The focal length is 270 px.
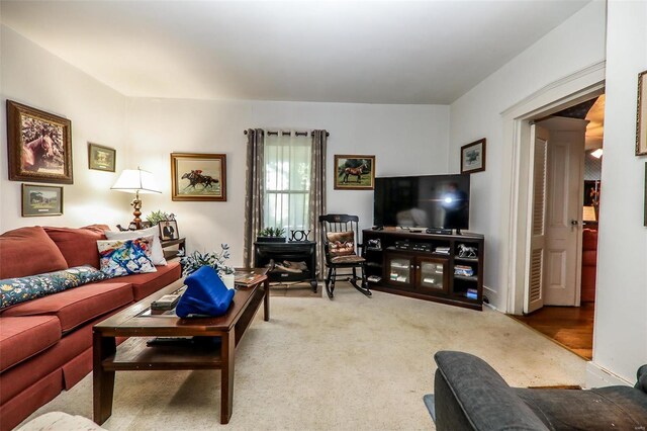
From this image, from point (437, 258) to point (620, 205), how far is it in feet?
6.12

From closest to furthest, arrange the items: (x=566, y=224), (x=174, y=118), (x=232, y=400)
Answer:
(x=232, y=400) < (x=566, y=224) < (x=174, y=118)

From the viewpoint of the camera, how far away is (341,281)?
4129 mm

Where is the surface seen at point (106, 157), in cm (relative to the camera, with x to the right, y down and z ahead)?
(-280, -75, 354)

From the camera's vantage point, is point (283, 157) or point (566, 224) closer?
point (566, 224)

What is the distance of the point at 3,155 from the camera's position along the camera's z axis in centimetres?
238

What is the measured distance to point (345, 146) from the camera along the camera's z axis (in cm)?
421

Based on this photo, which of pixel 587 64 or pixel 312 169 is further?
pixel 312 169

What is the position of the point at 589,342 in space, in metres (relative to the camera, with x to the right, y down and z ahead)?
(2.24, 1.07, 2.30)

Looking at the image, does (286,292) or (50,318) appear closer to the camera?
(50,318)

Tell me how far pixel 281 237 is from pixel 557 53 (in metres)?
3.41

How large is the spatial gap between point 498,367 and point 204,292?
2.06 metres

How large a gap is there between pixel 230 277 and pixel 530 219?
3.05 m

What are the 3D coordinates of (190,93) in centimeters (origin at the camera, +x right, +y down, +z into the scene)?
(-186, -171, 383)

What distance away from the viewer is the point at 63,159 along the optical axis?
288 cm

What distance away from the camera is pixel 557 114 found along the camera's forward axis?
9.95 feet

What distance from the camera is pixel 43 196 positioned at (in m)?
2.70

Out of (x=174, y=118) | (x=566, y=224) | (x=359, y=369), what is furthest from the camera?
(x=174, y=118)

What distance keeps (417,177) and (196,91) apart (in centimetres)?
322

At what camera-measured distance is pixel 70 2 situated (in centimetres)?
211

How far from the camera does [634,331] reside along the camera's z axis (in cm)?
151

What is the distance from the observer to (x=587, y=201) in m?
5.81

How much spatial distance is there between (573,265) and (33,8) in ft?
18.8
